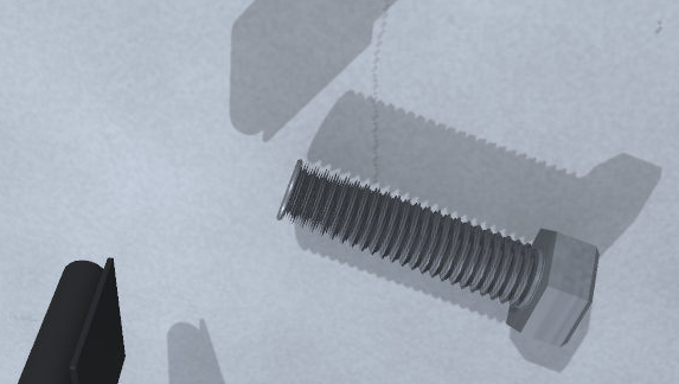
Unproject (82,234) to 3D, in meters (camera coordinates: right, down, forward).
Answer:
(-0.034, 0.006, 0.127)

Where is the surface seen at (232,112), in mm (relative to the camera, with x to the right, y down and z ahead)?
(-13, -10, 115)

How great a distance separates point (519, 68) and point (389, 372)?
48mm

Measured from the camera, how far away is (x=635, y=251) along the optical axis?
118 millimetres

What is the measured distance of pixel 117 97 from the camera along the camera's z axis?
0.382 feet

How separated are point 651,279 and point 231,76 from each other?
5.8cm

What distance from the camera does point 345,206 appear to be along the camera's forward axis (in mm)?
110

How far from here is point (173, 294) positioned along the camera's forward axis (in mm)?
130

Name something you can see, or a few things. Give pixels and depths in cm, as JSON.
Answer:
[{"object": "bolt", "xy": [456, 251], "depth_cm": 11.1}]

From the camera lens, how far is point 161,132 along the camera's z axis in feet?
0.39

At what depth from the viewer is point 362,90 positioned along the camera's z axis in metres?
0.11

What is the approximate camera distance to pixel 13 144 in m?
0.12

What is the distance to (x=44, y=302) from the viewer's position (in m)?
0.13
